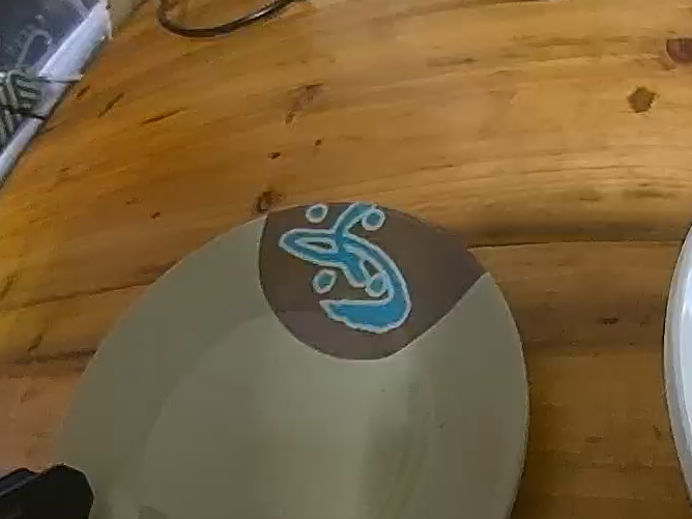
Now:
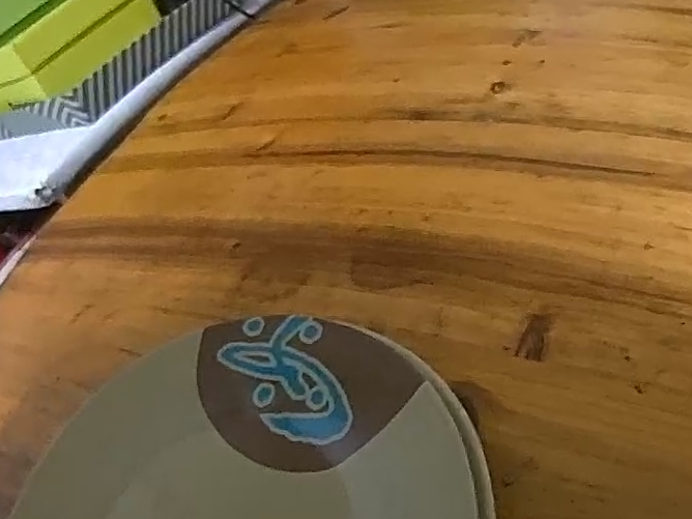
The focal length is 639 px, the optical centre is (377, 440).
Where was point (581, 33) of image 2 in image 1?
[373, 75]
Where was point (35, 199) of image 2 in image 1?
out of view
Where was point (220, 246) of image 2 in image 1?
hidden
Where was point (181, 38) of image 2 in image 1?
out of view
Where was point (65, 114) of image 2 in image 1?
out of view
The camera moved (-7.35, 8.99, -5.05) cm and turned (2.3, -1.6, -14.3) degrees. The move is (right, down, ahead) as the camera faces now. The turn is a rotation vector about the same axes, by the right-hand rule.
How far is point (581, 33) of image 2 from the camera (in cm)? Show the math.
Match in image 1: (373, 75)
Lens distortion: too large to triangulate
Estimated depth: about 29.3 cm
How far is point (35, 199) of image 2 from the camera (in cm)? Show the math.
Match in image 1: out of view, so can't triangulate
Estimated depth: about 42.9 cm
